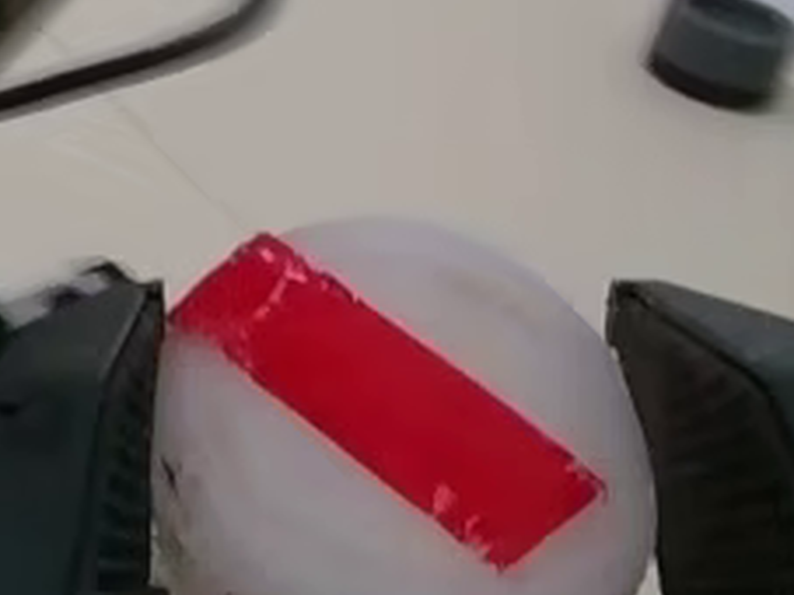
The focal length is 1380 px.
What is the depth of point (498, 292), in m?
0.098
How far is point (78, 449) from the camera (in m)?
0.073
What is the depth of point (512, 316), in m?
0.096
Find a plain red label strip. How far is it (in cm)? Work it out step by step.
Position in the image: (379, 393)
Edge pixels: (218, 270), (555, 527)
Size in the image = √((555 − 218)² + (527 − 270)²) = 424 px
Physical size ≈ 3.0 cm
Depth = focal length × physical size ÷ size in the image = 1380 × 3.0 ÷ 424 = 9.8 cm
